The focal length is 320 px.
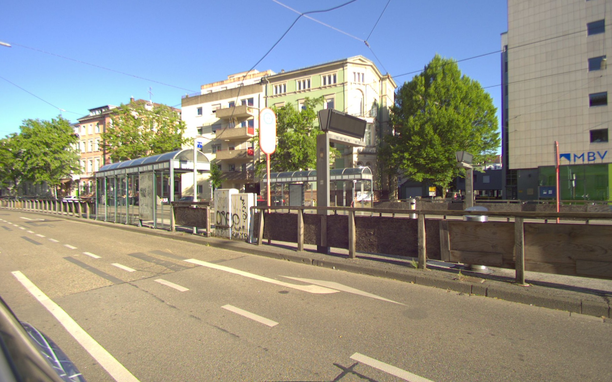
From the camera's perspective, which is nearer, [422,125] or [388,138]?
[422,125]

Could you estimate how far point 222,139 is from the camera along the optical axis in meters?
42.7

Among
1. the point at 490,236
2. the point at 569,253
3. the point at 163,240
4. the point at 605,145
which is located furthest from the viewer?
the point at 605,145

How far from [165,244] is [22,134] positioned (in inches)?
2402

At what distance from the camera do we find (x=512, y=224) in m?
4.67

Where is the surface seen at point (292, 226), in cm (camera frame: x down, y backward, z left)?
(86, -764, 21)

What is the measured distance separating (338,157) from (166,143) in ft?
90.6

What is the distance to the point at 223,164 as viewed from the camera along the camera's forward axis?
144ft

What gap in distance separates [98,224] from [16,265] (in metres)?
8.95

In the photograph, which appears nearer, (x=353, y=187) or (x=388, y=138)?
(x=353, y=187)

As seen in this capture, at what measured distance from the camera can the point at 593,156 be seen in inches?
1157

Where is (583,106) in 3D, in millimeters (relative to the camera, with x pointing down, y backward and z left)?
(-7615, -29891, -26504)

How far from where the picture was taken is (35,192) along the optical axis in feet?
228

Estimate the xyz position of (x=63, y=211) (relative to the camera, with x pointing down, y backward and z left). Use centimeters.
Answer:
(144, -2187, 1637)

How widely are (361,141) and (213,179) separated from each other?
3375 centimetres

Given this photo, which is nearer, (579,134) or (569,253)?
(569,253)

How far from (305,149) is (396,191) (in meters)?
17.7

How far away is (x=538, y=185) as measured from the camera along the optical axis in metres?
32.4

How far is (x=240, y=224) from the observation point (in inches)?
350

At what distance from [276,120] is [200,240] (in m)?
4.09

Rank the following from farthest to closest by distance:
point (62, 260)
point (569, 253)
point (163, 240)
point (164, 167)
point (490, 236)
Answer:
point (164, 167) > point (163, 240) > point (62, 260) > point (490, 236) > point (569, 253)

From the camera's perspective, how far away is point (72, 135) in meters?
57.0

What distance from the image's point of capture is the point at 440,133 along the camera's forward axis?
30.5 m
